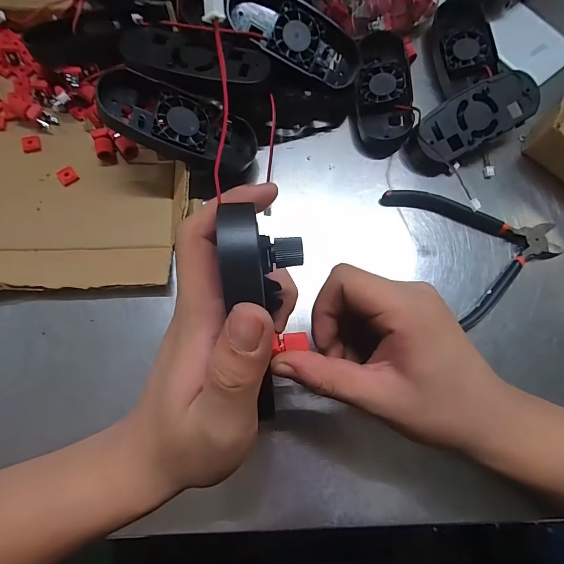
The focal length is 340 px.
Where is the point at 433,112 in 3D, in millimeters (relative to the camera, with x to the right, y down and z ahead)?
(130, -146, 291)

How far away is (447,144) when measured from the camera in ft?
0.952

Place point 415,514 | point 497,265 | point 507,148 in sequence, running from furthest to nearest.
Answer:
1. point 507,148
2. point 497,265
3. point 415,514

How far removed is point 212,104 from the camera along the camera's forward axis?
0.265 m

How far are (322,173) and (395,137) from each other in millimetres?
72

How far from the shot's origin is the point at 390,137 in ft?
0.992

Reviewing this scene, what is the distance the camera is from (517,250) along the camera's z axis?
0.279 meters

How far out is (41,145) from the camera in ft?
0.949

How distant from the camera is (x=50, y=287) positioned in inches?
9.70

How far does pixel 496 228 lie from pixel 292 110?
7.98 inches

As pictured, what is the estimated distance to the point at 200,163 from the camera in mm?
275

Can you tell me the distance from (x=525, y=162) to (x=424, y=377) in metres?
0.257

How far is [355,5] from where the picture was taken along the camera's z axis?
0.309 m

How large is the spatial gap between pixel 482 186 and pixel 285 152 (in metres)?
0.178

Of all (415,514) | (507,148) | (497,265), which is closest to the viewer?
(415,514)

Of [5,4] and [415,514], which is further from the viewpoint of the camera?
[5,4]

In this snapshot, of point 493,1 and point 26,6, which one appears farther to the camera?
point 493,1

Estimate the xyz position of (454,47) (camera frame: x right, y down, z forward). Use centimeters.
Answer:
(16.4, -22.3, 32.2)

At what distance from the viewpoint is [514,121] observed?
0.295 meters

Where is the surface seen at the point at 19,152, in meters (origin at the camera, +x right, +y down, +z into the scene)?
(-0.221, -0.109, 0.286)

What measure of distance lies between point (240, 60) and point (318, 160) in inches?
3.89

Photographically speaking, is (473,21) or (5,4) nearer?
(5,4)

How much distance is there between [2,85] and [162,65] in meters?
0.166
